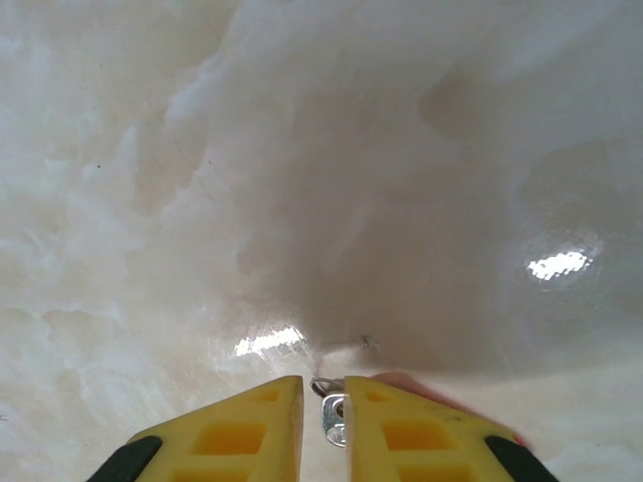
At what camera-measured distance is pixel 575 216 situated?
0.077 m

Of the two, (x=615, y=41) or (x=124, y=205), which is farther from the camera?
(x=124, y=205)

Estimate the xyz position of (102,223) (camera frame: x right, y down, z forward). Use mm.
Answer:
(-57, -6, 103)

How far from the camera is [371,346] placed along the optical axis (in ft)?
0.323

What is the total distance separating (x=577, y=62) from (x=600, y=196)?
25 millimetres

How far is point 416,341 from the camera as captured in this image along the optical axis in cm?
9.5

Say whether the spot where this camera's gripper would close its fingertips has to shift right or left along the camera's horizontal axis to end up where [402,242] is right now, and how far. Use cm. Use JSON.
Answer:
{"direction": "right", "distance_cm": 1.7}

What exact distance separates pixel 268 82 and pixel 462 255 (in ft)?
0.178

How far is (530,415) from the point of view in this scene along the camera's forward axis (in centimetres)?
9.6

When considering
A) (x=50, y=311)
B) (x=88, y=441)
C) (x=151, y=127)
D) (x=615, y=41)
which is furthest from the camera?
(x=88, y=441)

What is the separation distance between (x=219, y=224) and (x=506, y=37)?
0.070 meters

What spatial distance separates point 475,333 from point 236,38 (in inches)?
3.22

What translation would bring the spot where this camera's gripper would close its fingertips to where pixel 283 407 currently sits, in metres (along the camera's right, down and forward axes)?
(-0.008, -0.005, -0.020)

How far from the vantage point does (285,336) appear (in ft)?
0.338

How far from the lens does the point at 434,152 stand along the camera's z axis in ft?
0.256

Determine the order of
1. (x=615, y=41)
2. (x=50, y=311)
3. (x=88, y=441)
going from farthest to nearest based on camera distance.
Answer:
1. (x=88, y=441)
2. (x=50, y=311)
3. (x=615, y=41)

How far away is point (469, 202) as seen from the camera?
0.263 ft

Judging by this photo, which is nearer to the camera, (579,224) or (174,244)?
(579,224)

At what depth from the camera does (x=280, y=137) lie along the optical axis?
0.084 metres

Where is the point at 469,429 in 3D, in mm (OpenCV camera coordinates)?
(25, 31, 65)

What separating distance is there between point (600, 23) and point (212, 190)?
0.263 ft

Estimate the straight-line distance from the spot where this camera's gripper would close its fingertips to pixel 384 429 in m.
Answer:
0.026

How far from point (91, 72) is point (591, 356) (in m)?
0.128

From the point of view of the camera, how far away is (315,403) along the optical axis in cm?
11.0

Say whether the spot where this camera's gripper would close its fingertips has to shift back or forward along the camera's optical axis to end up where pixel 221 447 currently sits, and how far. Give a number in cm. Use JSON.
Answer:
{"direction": "back", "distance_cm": 2.1}

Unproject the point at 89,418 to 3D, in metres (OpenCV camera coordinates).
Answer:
(-0.080, 0.060, 0.135)

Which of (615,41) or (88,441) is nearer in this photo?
(615,41)
